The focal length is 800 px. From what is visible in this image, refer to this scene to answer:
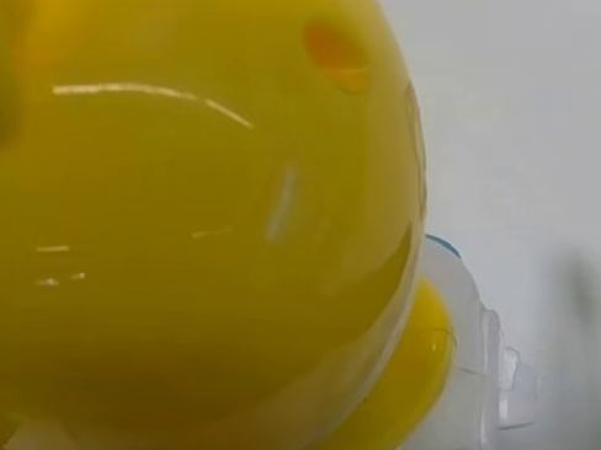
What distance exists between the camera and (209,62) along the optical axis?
6.1cm

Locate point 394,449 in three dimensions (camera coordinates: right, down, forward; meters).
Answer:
(0.013, 0.032, 0.113)

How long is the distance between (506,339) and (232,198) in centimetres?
11.1

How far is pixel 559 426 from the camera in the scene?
0.150 m

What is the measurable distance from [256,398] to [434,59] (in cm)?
13.8

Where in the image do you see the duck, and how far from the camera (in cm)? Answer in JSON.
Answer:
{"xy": [107, 196], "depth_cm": 5.8}

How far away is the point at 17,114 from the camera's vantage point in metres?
0.057

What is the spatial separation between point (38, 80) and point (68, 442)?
27mm

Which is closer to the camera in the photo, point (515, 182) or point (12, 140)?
point (12, 140)

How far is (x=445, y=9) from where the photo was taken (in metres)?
0.193

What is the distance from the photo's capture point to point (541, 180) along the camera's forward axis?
0.172 metres

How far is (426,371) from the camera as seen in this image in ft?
0.356

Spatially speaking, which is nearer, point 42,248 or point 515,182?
point 42,248

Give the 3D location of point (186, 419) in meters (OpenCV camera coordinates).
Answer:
(-0.009, 0.016, 0.063)

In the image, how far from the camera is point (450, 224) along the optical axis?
17.0 centimetres

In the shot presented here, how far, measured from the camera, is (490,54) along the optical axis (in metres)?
0.186

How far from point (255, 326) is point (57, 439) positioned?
0.058 feet
